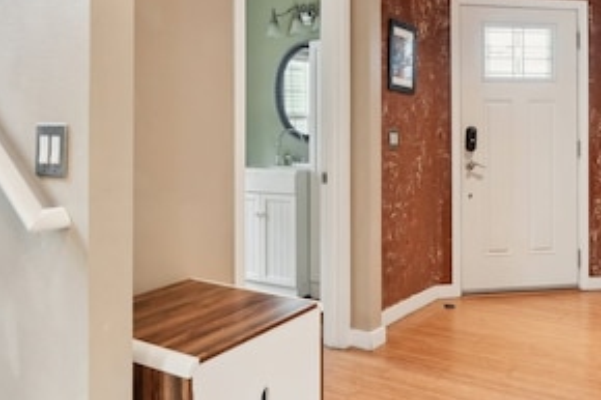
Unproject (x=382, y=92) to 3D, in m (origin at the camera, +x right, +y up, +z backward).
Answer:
(0.50, 0.66, -3.37)

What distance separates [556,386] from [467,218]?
1.60m

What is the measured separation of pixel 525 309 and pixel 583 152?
4.17 feet

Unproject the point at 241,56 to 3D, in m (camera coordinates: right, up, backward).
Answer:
(-0.26, 0.64, -2.49)

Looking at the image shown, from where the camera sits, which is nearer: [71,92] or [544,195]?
[71,92]

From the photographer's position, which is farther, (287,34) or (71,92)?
(287,34)

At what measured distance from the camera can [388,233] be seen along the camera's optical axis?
3.54 m

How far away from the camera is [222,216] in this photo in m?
2.47

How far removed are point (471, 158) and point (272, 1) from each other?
6.65ft

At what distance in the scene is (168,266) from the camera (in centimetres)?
225

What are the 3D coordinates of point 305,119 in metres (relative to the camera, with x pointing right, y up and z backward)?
(0.05, 0.66, -4.53)

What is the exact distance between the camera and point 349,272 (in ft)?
10.6

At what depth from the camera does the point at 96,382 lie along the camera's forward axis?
1408 mm

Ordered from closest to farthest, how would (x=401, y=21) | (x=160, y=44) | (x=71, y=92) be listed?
1. (x=71, y=92)
2. (x=160, y=44)
3. (x=401, y=21)

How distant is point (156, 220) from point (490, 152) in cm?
282

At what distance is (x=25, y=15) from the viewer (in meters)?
1.44

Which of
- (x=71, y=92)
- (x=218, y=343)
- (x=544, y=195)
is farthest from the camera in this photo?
(x=544, y=195)

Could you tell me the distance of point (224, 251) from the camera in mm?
2486

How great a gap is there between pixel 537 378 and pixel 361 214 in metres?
1.18

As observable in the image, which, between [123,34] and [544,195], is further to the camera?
[544,195]

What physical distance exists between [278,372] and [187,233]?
0.71 m

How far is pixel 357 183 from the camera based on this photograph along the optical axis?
3184mm

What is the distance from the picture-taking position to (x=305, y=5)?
4310 millimetres
